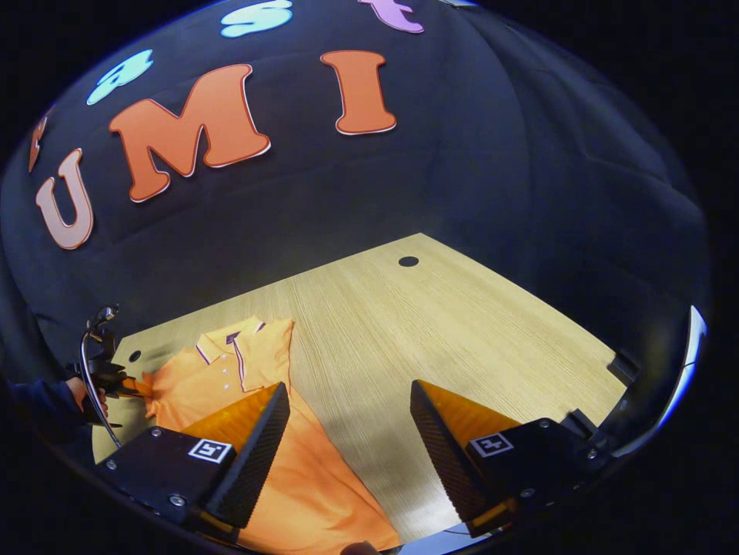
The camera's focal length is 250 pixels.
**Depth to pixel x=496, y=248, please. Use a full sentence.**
Pixel x=496, y=248 is at a depth of 81.7 centimetres.

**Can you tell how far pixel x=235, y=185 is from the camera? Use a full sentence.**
Pixel x=235, y=185 has a depth from the camera of 45.4 centimetres.

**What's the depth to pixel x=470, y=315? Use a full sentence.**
From the viewpoint of this photo, pixel x=470, y=315 is 44.0 centimetres away.

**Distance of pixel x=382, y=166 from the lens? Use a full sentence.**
Seen from the camera, pixel x=382, y=166 lies at a depth of 57.9 centimetres.

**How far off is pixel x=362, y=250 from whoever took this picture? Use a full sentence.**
The estimated depth of pixel x=362, y=250 from the camera is 72.8 centimetres.

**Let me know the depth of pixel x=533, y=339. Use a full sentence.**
The depth of pixel x=533, y=339 is 35.3 centimetres.

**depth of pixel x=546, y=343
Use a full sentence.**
From the viewpoint of this photo, pixel x=546, y=343 is 33.7 centimetres away.

